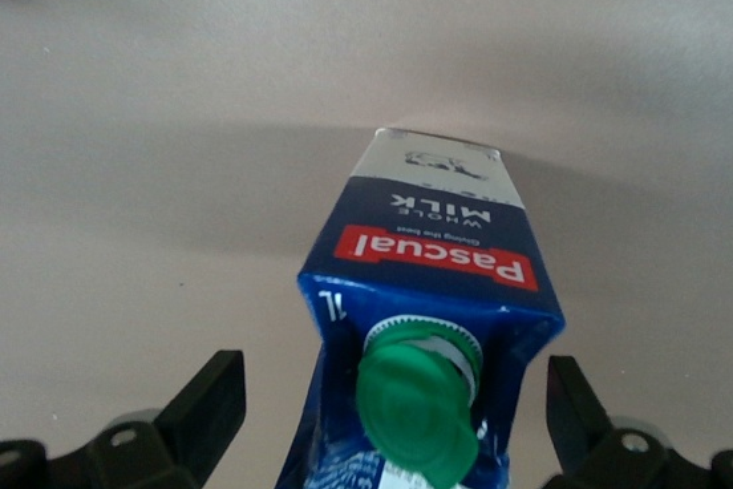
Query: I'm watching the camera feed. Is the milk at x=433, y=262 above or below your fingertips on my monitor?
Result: Above.
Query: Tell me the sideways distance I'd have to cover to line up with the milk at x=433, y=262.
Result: Right by 1.2cm.
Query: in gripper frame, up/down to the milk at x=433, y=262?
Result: Up by 4.4cm.
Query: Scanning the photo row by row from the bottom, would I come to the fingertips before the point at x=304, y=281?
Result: Yes.
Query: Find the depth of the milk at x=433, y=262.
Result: About 14.1cm.
